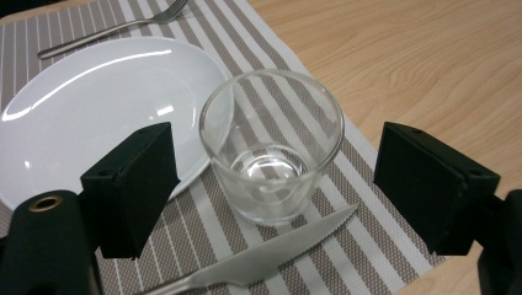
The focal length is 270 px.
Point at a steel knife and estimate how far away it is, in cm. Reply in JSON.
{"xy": [249, 267], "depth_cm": 17.4}
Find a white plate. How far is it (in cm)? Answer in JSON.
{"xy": [134, 82], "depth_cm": 26.7}
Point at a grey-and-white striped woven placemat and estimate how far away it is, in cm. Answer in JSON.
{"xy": [374, 257], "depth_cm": 18.0}
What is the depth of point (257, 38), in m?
0.306
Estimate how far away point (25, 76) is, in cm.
28.2
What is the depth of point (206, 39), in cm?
30.6
